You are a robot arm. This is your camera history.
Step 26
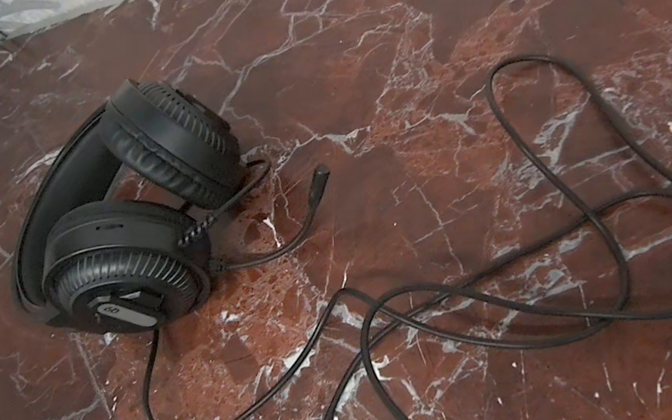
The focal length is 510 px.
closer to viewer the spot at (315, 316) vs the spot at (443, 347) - the spot at (443, 347)
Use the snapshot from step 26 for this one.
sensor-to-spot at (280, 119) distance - 415 millimetres
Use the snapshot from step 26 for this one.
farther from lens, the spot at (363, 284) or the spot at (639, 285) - the spot at (363, 284)
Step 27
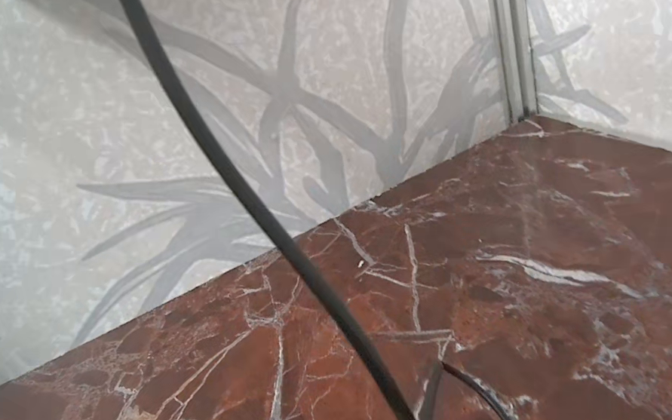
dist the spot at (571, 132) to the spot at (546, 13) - 141 millimetres
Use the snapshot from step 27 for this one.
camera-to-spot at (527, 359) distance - 312 millimetres
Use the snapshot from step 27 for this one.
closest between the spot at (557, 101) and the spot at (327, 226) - the spot at (327, 226)
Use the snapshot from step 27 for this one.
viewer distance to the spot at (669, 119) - 482 millimetres
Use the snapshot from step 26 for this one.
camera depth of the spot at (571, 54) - 315 millimetres
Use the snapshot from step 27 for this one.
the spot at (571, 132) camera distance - 538 millimetres
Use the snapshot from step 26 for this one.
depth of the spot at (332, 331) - 322 millimetres
